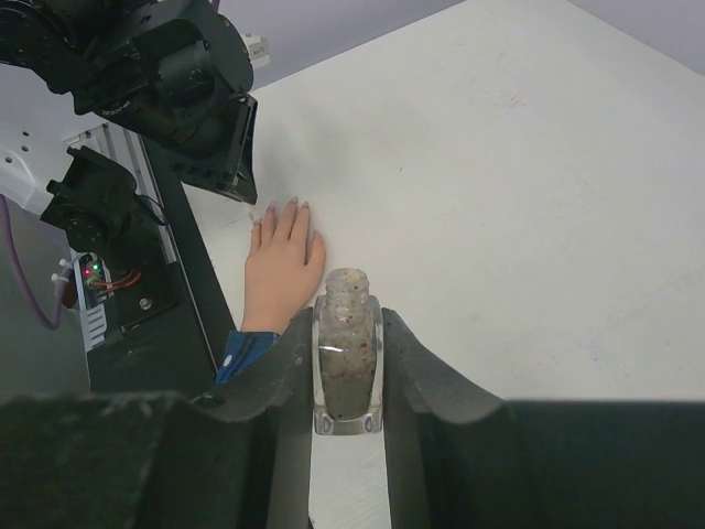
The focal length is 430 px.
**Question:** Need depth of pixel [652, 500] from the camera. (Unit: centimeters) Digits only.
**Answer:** 2.9

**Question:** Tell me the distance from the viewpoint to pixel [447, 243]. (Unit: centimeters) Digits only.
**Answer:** 50.4

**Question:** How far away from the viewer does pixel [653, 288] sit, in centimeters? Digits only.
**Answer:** 43.9

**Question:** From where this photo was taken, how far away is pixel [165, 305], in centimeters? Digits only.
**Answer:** 49.8

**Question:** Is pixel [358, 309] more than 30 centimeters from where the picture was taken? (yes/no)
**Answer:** No

